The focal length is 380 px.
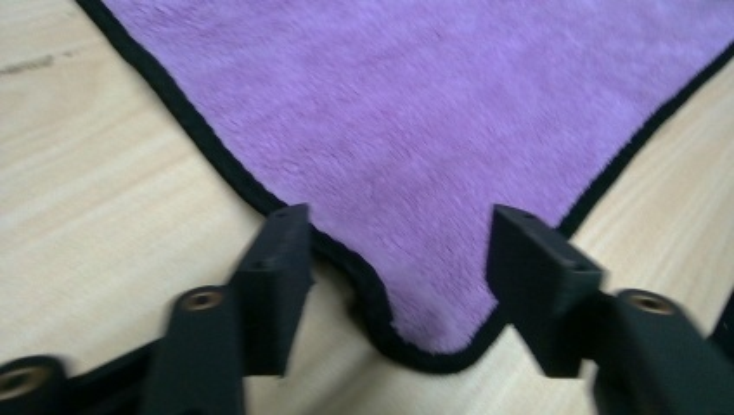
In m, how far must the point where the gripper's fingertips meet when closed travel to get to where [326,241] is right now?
0.038

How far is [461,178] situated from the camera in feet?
0.547

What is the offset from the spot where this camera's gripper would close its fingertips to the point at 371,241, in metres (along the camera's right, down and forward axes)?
(-0.008, 0.006, 0.033)

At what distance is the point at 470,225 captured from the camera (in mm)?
156

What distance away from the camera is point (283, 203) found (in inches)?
5.75

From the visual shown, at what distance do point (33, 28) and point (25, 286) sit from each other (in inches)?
4.76

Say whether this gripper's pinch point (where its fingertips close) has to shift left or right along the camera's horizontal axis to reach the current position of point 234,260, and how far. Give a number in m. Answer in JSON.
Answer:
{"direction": "left", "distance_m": 0.057}

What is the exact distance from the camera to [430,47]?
0.670 feet

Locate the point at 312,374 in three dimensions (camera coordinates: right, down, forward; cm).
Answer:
(-1.8, 5.4, 12.2)

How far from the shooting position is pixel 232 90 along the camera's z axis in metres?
0.169

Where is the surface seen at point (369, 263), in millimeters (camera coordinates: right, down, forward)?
(1, 21, 142)

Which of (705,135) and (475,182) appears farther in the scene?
(705,135)

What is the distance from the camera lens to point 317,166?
6.24 inches

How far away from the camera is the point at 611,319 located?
0.064m

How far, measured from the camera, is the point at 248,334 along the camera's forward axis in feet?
0.230

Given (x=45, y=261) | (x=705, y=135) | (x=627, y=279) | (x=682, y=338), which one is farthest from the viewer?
(x=705, y=135)

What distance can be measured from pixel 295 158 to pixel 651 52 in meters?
0.234

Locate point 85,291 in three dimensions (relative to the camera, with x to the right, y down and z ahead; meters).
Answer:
(-0.092, 0.027, 0.122)

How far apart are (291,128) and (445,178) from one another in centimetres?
7.1

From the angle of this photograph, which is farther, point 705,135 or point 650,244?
point 705,135

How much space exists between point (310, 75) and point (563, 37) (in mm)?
158

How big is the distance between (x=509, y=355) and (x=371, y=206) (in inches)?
2.97

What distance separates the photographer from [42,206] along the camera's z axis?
0.432 feet

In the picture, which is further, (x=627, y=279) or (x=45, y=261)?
(x=627, y=279)

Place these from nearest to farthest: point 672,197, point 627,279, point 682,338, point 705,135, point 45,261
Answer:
1. point 682,338
2. point 45,261
3. point 627,279
4. point 672,197
5. point 705,135

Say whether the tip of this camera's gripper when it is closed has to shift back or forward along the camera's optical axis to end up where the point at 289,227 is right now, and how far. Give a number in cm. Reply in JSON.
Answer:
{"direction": "back", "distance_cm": 2.8}

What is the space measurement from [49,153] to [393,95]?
14.4cm
